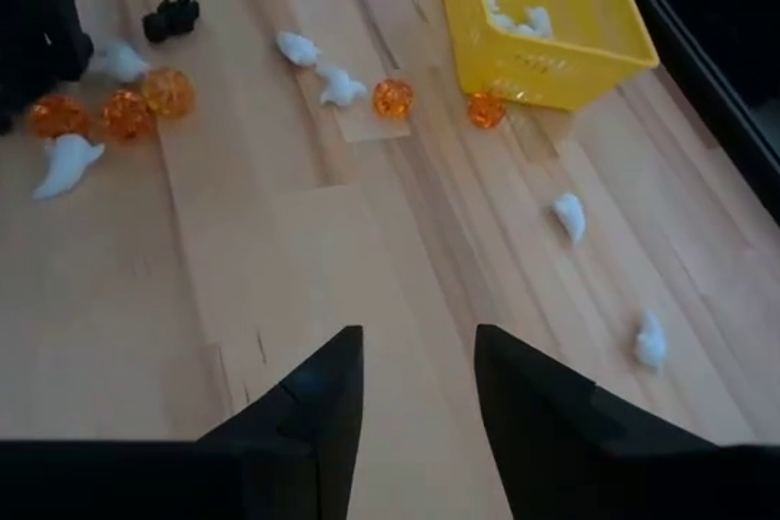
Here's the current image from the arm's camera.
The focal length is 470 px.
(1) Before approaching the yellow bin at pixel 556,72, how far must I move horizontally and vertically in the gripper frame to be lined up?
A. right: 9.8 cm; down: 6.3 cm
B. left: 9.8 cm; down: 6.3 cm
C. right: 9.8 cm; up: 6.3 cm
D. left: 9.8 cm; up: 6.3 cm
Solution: C
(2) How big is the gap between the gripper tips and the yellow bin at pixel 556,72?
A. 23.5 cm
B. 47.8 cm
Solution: A
